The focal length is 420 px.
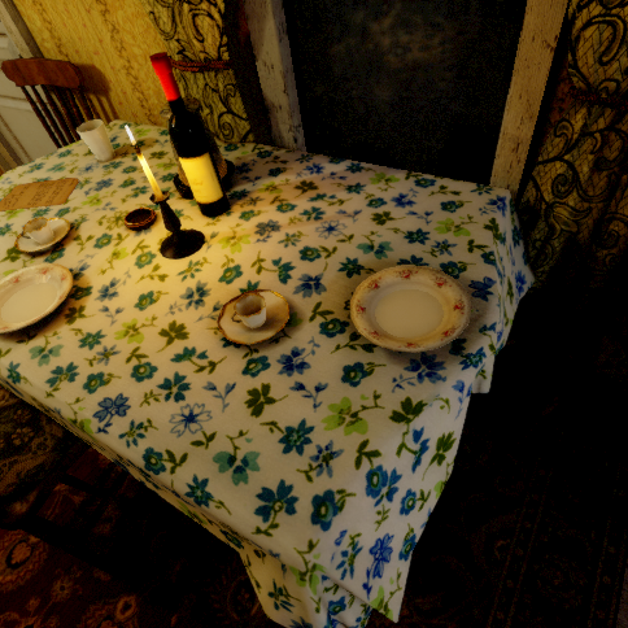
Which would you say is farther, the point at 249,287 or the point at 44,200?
the point at 44,200

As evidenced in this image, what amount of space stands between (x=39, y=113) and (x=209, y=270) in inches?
79.5

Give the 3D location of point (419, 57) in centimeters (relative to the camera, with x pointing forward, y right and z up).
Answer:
(148, 36, 85)

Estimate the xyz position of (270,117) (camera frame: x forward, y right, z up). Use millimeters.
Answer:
(1863, -182, 826)

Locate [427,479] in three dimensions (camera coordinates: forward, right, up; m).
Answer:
(0.96, 0.27, -0.40)

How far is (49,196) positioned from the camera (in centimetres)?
178

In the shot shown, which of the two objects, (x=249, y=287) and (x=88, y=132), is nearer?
(x=249, y=287)

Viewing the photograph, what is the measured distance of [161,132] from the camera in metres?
2.06

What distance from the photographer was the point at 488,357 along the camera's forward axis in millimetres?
990

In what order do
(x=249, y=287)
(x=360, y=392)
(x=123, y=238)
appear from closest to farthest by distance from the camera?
(x=360, y=392)
(x=249, y=287)
(x=123, y=238)

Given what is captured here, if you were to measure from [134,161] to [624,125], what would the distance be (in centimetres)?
178

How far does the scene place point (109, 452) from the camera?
103 cm

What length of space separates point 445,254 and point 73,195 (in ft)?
4.93

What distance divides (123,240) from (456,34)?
4.17ft

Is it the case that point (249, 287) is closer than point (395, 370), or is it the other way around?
point (395, 370)

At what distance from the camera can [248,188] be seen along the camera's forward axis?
1.61m

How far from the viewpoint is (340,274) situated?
1.22 metres

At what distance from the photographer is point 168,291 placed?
4.18ft

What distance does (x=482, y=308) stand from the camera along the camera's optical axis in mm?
1054

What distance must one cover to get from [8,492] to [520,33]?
6.46ft

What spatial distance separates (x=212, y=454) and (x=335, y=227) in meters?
0.81

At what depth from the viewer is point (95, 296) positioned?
131 centimetres

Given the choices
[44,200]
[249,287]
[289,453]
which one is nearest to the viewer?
[289,453]
